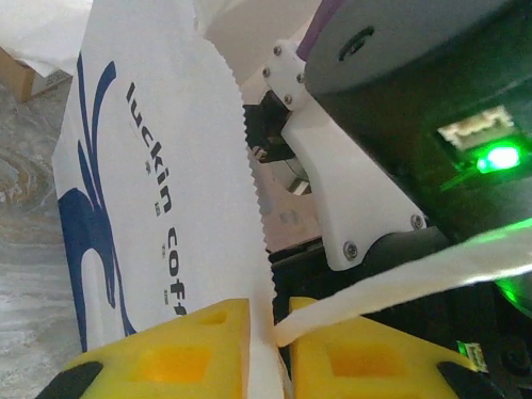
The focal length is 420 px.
left/right + up/down from the gripper's centerline to the white paper handle strip seen at (418,276)
Report lengths in m. Reply in plain English. It needs 0.02 m right and 0.03 m up.
